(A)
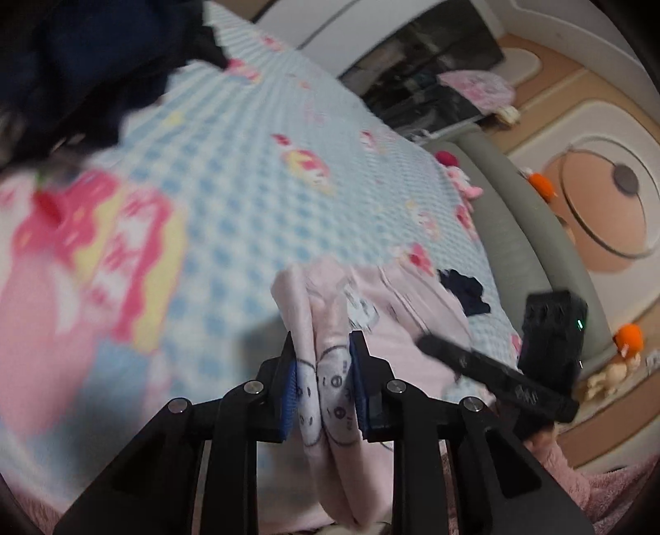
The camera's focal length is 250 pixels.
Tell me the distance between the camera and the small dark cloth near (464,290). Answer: 60.3cm
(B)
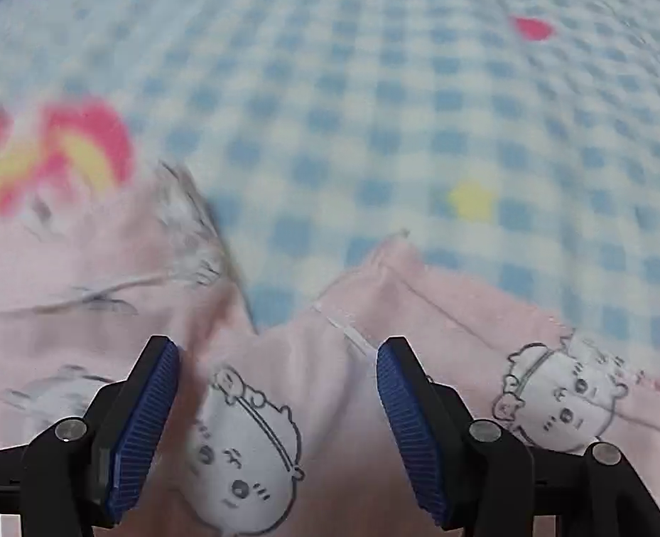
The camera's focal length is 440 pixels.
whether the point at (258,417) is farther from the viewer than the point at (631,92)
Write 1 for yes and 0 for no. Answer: 0
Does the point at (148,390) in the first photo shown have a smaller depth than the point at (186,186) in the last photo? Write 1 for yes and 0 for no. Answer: 1
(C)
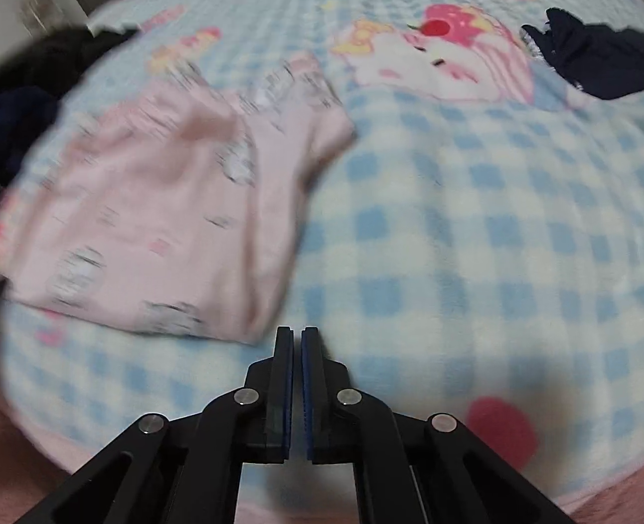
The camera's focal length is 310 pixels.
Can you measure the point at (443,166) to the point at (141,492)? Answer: 15.4cm
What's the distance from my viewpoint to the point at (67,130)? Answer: 25.3cm
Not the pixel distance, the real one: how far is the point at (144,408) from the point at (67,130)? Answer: 35.5cm
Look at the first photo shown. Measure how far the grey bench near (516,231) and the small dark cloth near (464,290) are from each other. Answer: 66.6cm
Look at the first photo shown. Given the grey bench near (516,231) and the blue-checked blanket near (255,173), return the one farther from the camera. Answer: The grey bench
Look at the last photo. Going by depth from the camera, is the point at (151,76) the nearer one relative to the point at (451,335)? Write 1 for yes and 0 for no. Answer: 0
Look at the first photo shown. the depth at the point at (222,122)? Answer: 26.3cm
